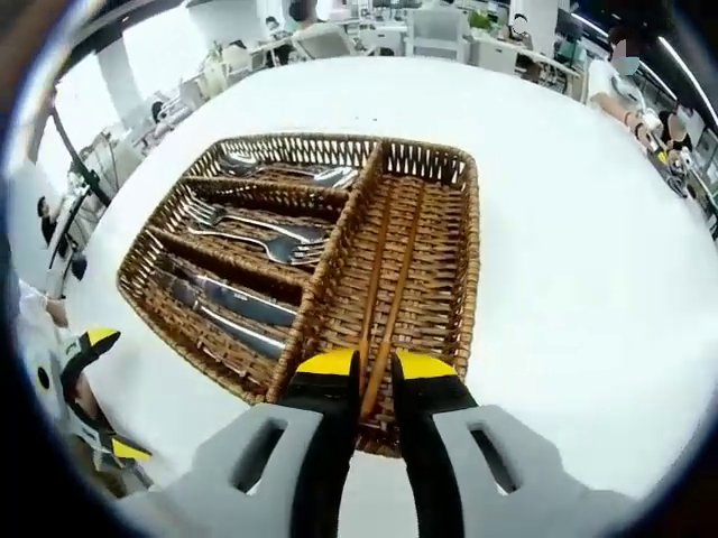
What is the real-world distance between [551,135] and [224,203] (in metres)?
0.58

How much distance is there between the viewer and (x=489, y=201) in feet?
0.78

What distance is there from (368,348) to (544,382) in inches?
5.95

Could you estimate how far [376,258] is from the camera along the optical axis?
20.2 centimetres

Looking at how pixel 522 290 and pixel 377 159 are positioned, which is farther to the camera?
pixel 377 159

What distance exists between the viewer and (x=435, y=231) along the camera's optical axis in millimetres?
216

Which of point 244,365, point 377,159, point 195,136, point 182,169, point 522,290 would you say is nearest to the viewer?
point 244,365

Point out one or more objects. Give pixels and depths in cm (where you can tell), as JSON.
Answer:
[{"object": "brown wicker basket", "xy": [472, 280], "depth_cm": 13.6}, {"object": "white table", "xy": [583, 258]}]

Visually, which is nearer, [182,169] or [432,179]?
[432,179]

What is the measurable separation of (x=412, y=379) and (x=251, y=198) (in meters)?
0.24

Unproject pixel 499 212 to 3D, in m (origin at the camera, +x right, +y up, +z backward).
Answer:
(0.140, 0.041, -0.228)

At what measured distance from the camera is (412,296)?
0.595 feet

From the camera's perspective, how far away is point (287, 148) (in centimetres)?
26.5

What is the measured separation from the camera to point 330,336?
0.17 m

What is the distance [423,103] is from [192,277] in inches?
18.23

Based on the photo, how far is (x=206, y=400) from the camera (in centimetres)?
13.8

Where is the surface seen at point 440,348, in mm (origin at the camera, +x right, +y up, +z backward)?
(51, -71, -158)

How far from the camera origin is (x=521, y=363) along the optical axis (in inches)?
5.72
